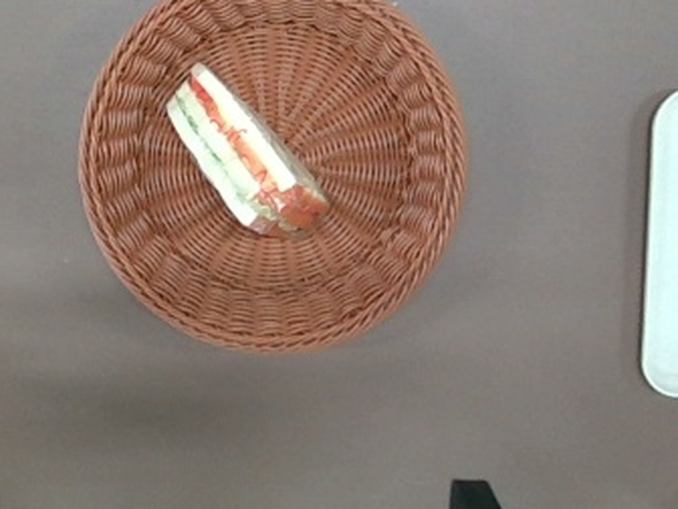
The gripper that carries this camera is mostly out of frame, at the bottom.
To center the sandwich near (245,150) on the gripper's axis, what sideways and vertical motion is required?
Left 0.5 in, up 2.0 in.
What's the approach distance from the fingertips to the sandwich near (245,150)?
15.5 in.
